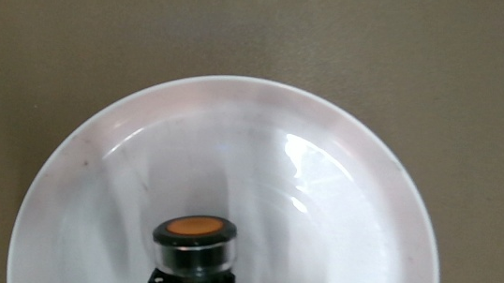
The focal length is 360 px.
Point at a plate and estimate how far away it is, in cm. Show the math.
Pixel: (335, 240)
Edge pixels: (10, 246), (436, 246)
Span in pixels = 436 - 10 = 426 px
True span ≈ 18.3 cm
Depth = focal length · true span / span in pixels = 360 · 18.3 / 426 = 15.5 cm
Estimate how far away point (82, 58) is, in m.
0.157
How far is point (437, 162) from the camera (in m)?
0.169
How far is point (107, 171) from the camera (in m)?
0.159
